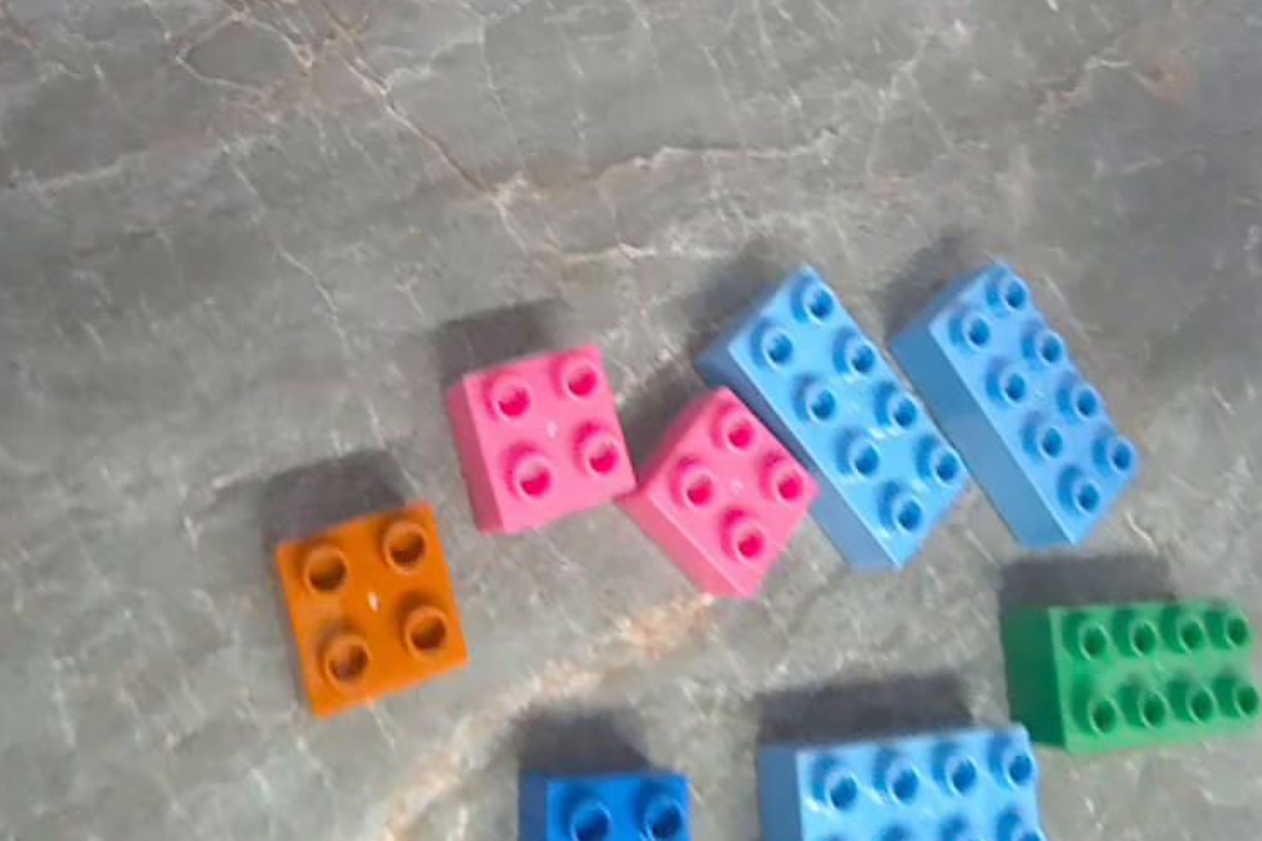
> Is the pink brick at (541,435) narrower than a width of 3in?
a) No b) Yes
b
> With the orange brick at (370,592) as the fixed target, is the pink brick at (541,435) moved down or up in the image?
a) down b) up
a
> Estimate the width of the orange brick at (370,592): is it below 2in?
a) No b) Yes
b
